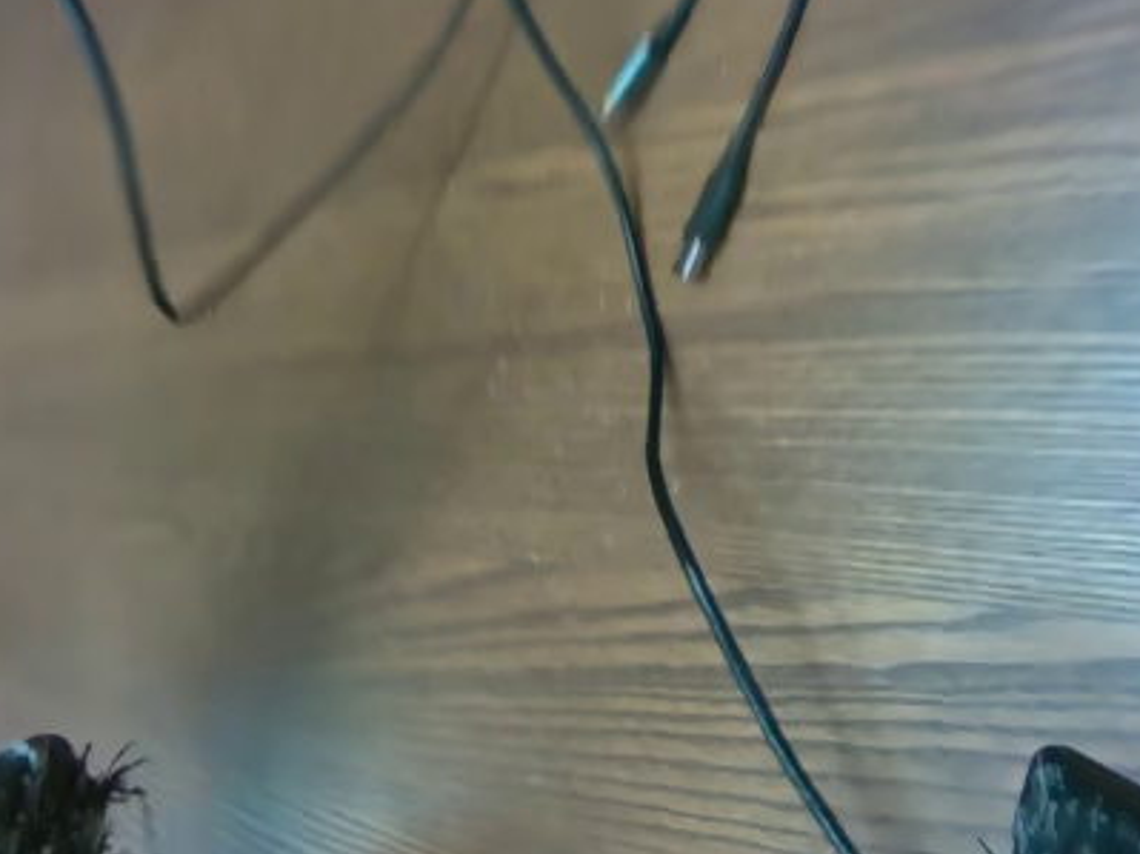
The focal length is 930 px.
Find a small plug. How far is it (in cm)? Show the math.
Pixel: (721, 198)
Edges: (683, 276), (741, 152)
Size in pixels = √((741 - 683)² + (276 - 152)²) = 137 px
Physical size ≈ 4.5 cm
Depth = focal length · physical size / size in pixels = 930 · 4.5 / 137 = 30.5 cm
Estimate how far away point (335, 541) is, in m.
0.44
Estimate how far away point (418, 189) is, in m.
0.42
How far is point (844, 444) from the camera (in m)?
0.28
